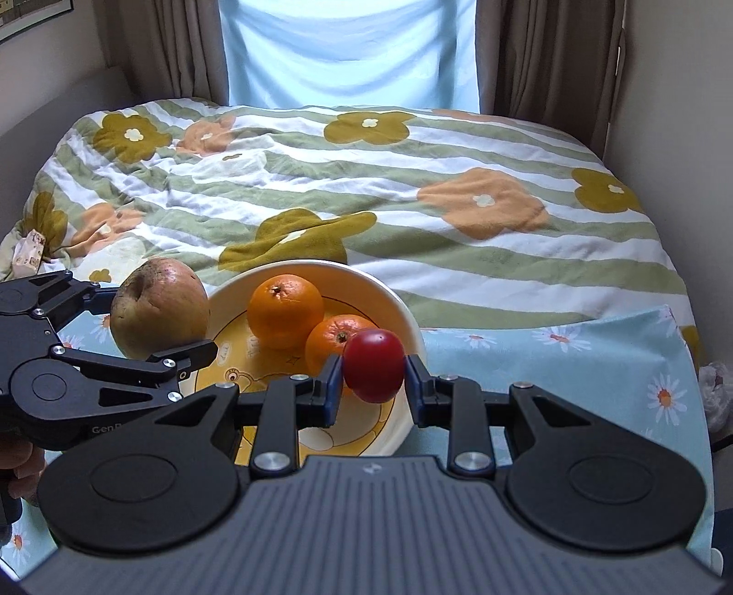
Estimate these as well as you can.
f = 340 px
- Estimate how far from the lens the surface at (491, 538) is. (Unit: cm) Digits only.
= 3.7
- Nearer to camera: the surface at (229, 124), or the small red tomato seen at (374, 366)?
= small red tomato seen at (374, 366)
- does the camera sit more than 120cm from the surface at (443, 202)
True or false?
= false
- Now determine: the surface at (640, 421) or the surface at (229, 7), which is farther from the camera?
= surface at (229, 7)
